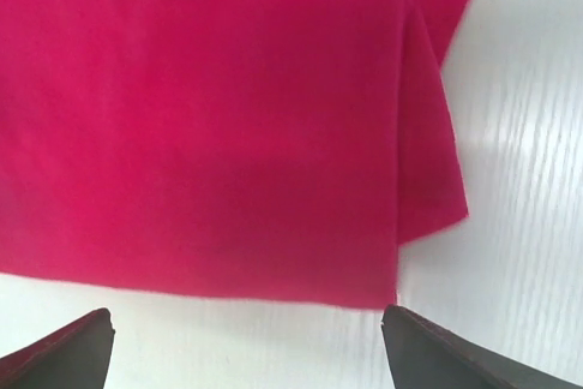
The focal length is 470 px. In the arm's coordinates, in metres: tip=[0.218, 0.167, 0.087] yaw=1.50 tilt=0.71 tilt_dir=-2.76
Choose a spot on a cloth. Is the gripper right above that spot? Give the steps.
Cloth: pixel (229, 132)
Going straight down, the gripper lands at: (298, 268)
Offset right in the image ≈ -0.031 m
Offset up in the image ≈ 0.058 m
Image right, in the arm's axes = (cos(yaw), sin(yaw)) = (cos(1.50), sin(1.50)) = (0.071, 0.997)
Image up, in the arm's axes = (-sin(yaw), cos(yaw)) = (-0.997, 0.071)
Move = offset right × image right + offset up × image up = -0.031 × (0.071, 0.997) + 0.058 × (-0.997, 0.071) = (-0.060, -0.027) m
New position = tip + move = (0.218, 0.167) + (-0.060, -0.027) = (0.158, 0.140) m
Distance to move = √((-0.060)² + (-0.027)²) = 0.066 m
Lined up (within 0.02 m)? 0.066 ≥ 0.02, so no
